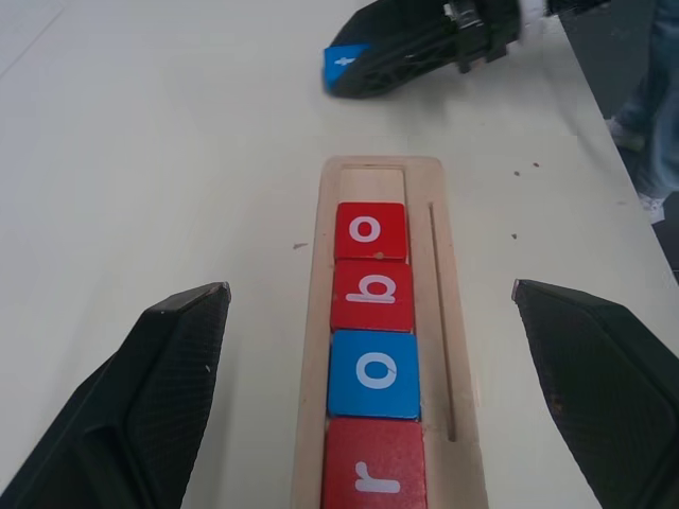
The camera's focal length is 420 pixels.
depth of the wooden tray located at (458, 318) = 148mm
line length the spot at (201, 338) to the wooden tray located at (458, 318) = 95mm
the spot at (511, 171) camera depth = 196mm
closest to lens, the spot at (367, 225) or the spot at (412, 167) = the spot at (367, 225)
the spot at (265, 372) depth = 143mm
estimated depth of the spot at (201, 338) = 84mm
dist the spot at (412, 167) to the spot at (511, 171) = 48mm
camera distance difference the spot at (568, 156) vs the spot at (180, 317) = 127mm
